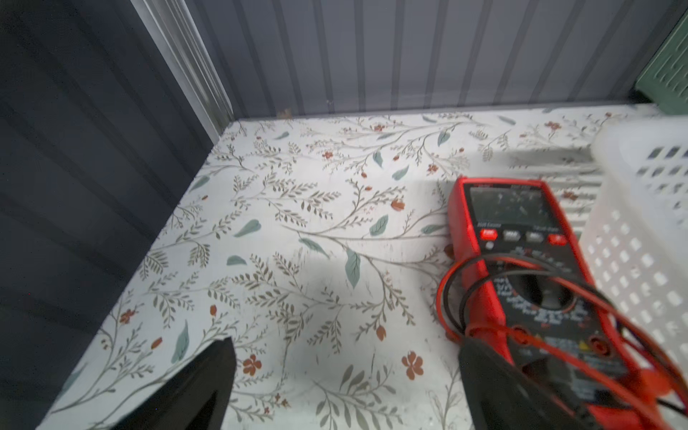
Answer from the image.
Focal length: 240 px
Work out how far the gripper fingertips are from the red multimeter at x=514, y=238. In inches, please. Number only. 6.2
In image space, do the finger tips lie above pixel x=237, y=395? yes
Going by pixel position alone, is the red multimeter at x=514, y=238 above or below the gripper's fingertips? above
